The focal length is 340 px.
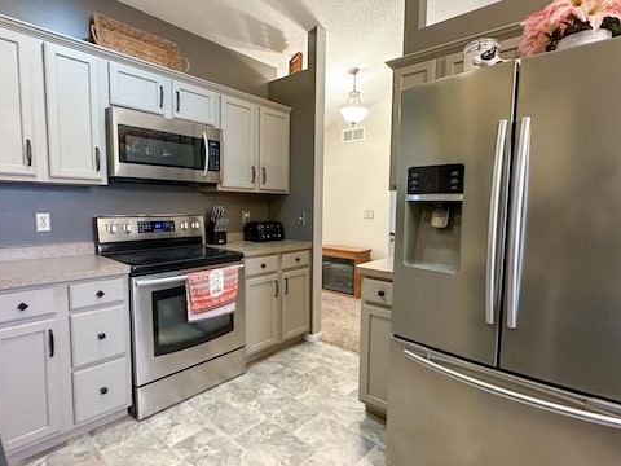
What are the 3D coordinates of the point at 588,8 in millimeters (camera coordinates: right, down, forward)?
(916, -740, 1076)

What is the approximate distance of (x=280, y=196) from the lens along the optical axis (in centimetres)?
348

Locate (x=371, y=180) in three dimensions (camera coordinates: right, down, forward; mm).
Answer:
(947, -801, 5109)

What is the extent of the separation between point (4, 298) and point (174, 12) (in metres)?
2.32

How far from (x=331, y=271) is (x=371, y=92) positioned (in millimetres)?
2645

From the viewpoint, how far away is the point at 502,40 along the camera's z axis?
1.73 meters

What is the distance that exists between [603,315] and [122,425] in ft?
8.07

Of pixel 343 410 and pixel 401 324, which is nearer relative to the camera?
pixel 401 324

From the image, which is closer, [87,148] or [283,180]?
[87,148]

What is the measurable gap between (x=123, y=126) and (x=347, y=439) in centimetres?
240

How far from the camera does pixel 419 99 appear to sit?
141 centimetres

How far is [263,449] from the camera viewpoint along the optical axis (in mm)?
1860

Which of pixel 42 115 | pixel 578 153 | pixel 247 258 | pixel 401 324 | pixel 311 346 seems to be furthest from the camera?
pixel 311 346

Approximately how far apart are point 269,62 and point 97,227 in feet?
7.79

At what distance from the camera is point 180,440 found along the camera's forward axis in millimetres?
1935

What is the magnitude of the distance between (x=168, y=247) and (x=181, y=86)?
1.25 m

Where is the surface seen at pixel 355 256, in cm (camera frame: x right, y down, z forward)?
(66, 35, 490)

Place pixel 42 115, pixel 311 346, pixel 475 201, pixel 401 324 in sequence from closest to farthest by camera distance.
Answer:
pixel 475 201 → pixel 401 324 → pixel 42 115 → pixel 311 346

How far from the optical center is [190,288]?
2.21 metres

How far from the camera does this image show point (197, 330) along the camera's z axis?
2340 mm

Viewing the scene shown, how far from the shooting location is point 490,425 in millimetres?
1244

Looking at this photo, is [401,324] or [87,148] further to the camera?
[87,148]

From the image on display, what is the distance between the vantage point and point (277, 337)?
2.96 metres
